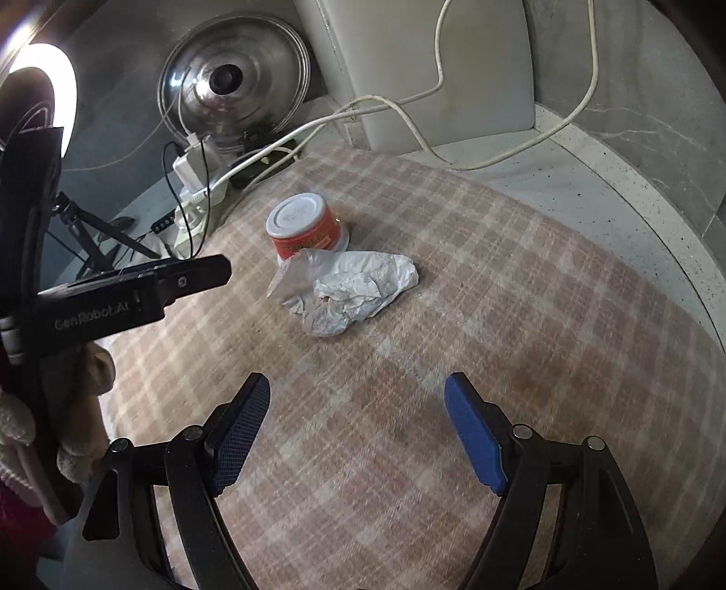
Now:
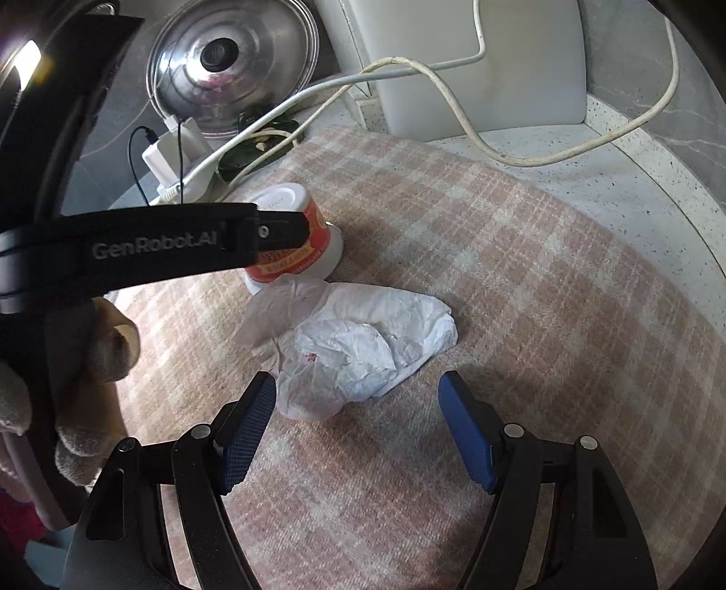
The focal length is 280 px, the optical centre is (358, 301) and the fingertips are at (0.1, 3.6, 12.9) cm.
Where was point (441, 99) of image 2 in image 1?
[406, 126]
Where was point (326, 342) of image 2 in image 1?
[336, 287]
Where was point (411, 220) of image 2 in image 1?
[388, 212]
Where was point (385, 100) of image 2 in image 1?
[366, 124]
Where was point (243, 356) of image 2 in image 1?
[274, 307]
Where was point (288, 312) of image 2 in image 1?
[308, 274]
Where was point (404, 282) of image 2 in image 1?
[383, 250]
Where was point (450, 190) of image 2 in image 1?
[415, 191]
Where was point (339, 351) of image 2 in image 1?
[344, 291]
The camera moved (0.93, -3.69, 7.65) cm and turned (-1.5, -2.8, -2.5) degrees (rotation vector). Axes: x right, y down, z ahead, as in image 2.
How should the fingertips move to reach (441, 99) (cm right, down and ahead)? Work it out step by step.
In image 1: (406, 126)
Lens distortion: too large to triangulate
Depth by eye ≈ 20.3 cm
Right of the camera ≈ 7.8 cm
Down from the camera ≈ -19.0 cm
From the fingertips = (right, down, depth) - fingertips = (7.8, -19.0, 20.3) - (0.1, 3.6, 12.9) = (7.7, -22.6, 7.4) cm
Between the fingers? no
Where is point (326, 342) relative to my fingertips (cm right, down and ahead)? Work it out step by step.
In image 1: (336, 287)
Lens distortion: small
Corrected for the turn = (336, 287) rotated by (1.5, 2.8, 2.5) degrees = (350, 279)
Shift in y = 279 - 342 = -63 px
Pixels from centre = 279 - 301 = -22 px
Depth = (focal length · move down - pixels from centre · move ahead) / shift = (280 · (-3.69) - (-22) · 7.65) / (-63) = (-1033.2 - (-168.3)) / (-63) = -864.9 / (-63) = 13.7 cm
Right of the camera = (x - centre x) · depth / focal length = (326 - 358) · 13.7 / 280 = -1.6 cm
Down from the camera = (y - centre y) · depth / focal length = (342 - 301) · 13.7 / 280 = 2.0 cm
From the fingertips = (right, down, depth) - fingertips = (-1.6, 2.0, 13.7) - (0.1, 3.6, 12.9) = (-1.7, -1.6, 0.8) cm
Between the fingers? maybe
